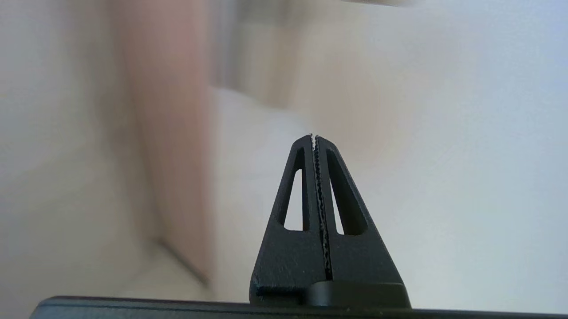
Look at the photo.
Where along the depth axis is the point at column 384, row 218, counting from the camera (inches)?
12.6 in

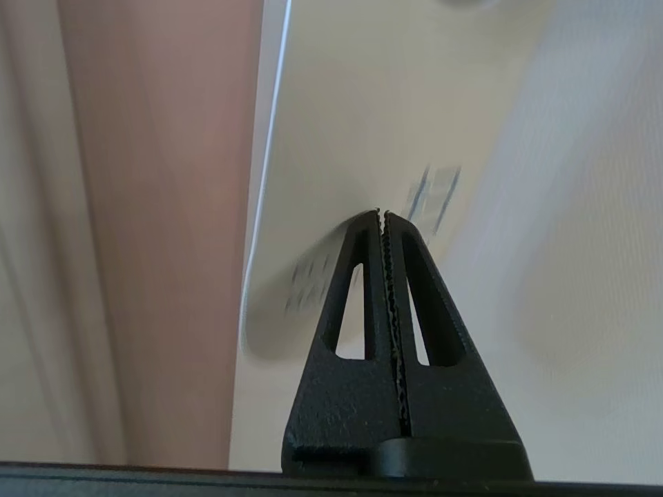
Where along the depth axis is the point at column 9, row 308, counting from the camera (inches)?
19.8 in

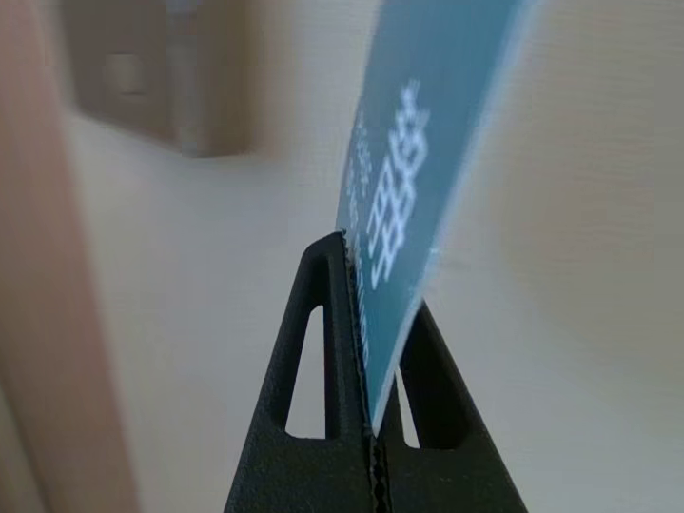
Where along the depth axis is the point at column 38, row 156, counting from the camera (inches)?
15.7 in

